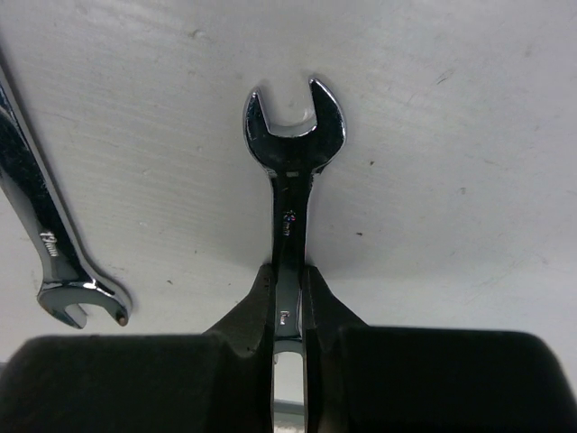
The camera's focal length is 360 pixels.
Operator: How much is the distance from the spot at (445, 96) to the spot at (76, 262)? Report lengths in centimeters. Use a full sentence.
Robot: The distance from the spot at (445, 96) to the spot at (76, 262) is 14.5 cm.
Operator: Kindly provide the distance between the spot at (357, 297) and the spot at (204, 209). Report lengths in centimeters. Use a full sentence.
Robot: The straight-line distance between the spot at (357, 297) and the spot at (204, 209) is 8.0 cm.
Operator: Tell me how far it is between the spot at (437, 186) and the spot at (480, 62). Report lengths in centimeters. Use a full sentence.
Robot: In the real scene, the spot at (437, 186) and the spot at (480, 62) are separated by 4.0 cm, point to point.
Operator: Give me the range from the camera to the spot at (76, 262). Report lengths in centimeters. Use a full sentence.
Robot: From where the picture was taken, the spot at (76, 262) is about 14.0 cm away.
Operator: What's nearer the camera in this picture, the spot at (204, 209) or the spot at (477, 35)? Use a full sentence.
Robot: Of the spot at (204, 209) and the spot at (477, 35), the camera is closer to the spot at (477, 35).
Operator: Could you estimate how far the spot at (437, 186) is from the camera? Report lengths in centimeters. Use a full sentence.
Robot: The distance between the lens and the spot at (437, 186) is 11.8 cm.
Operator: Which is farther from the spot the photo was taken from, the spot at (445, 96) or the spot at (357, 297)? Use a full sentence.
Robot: Given the spot at (445, 96) and the spot at (357, 297), the farther one from the lens is the spot at (357, 297).
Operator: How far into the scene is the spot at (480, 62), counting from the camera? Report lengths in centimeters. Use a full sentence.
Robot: The camera is separated from the spot at (480, 62) by 9.0 cm.
